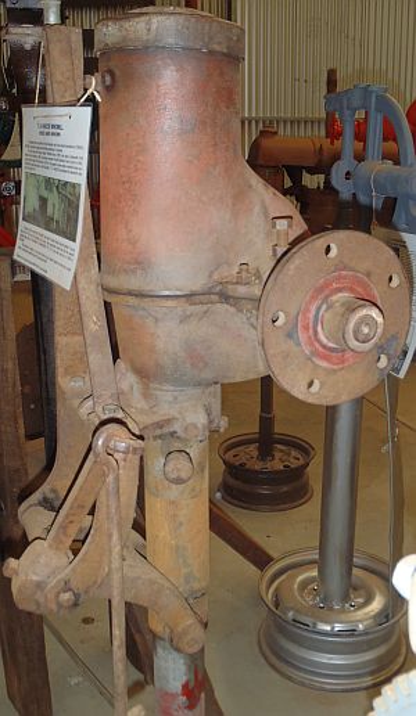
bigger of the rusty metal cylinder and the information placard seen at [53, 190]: The rusty metal cylinder
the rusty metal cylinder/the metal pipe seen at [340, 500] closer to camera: The rusty metal cylinder
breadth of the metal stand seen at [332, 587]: 0.38 metres
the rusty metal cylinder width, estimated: 0.29 metres
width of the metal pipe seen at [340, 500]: 0.08 metres
